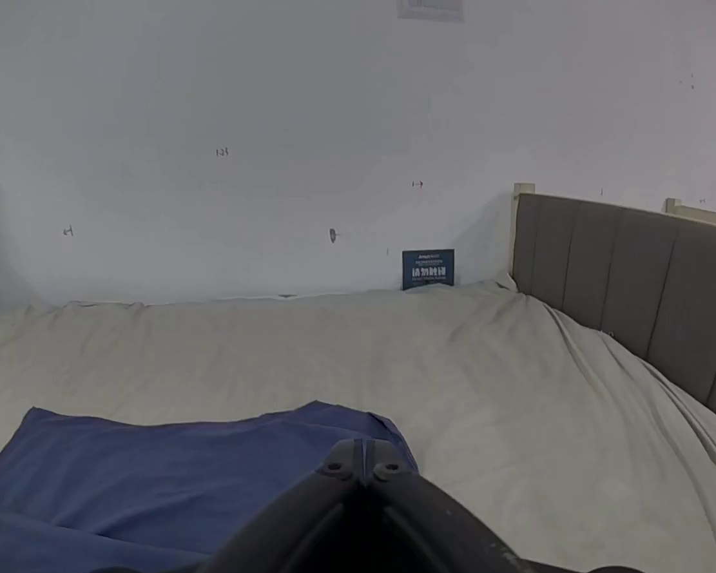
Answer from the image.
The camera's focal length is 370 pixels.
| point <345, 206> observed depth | 44 in |
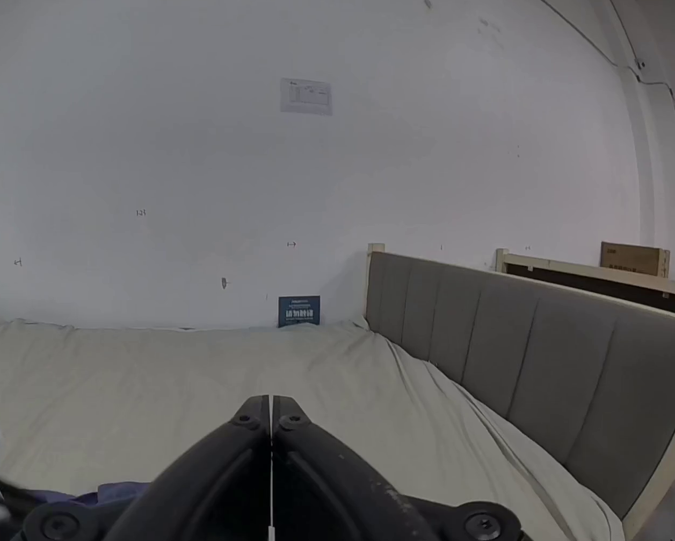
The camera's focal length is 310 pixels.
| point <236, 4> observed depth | 39 in |
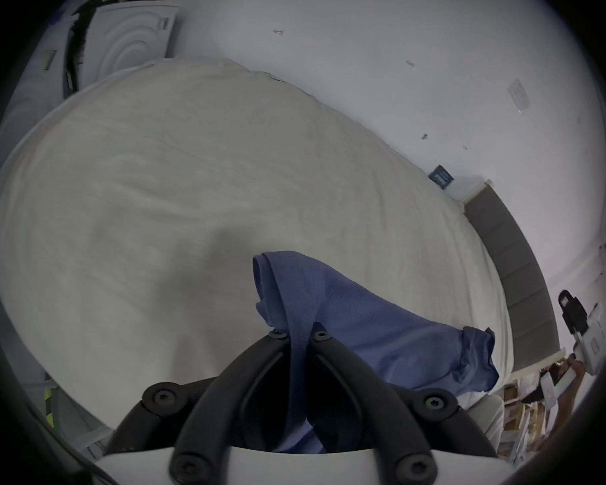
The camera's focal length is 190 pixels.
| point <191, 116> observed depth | 11 in |
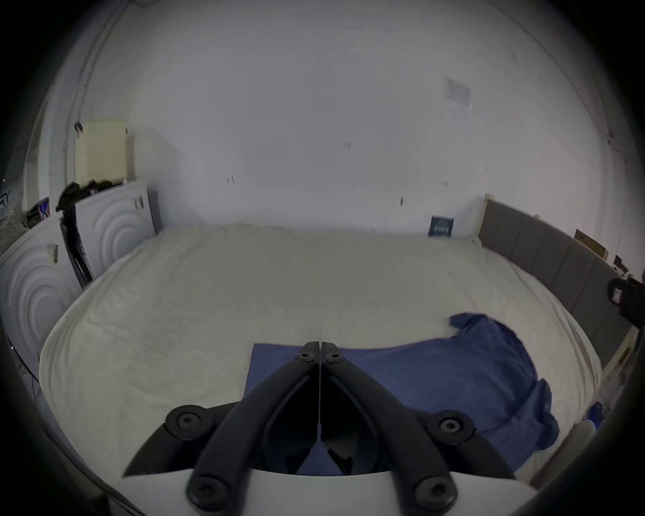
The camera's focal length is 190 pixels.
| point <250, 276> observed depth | 22 in |
